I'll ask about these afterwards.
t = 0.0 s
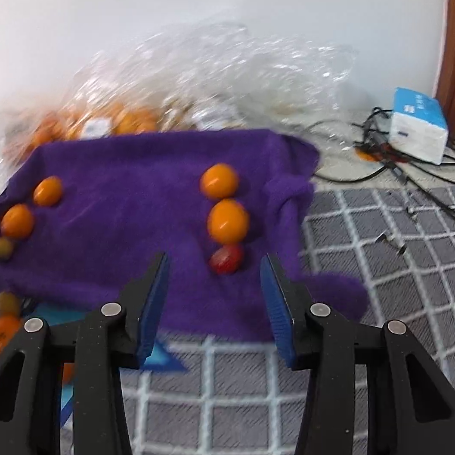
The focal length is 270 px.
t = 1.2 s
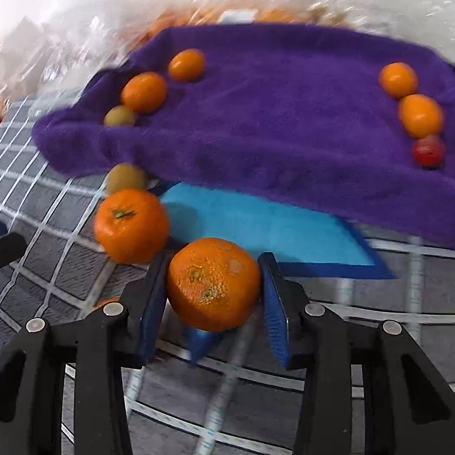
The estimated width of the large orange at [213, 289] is 3.7 cm.
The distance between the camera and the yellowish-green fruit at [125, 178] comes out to 15.9 cm.
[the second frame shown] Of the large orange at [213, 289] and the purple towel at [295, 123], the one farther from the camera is the purple towel.
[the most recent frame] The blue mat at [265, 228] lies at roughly 14.2 cm from the camera.
